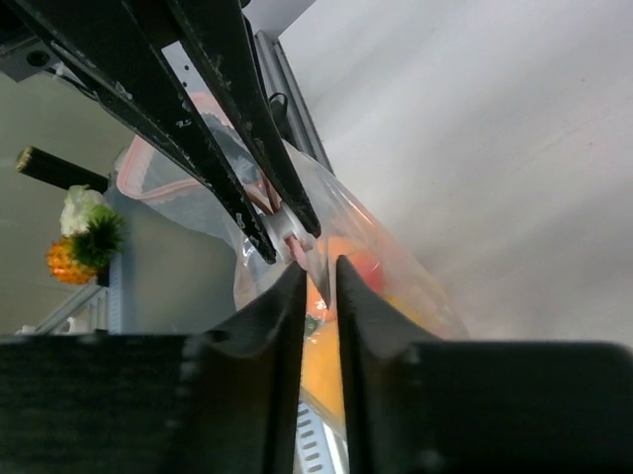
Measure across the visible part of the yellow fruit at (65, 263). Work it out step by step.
Physical size ≈ 9.5 cm
Edges: (52, 246), (82, 283)
Size in the image = sqrt((82 - 52)^2 + (283 - 246)^2) = 48 px
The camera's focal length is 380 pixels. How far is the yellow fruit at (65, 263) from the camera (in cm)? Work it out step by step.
Depth = focal length * physical size / size in the image = 380 * 9.5 / 48 = 75.2 cm
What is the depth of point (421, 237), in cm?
41.2
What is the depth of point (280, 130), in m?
0.595
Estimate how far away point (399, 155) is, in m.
0.464
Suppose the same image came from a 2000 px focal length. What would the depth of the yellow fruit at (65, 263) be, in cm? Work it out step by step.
Depth = focal length * physical size / size in the image = 2000 * 9.5 / 48 = 395.8 cm
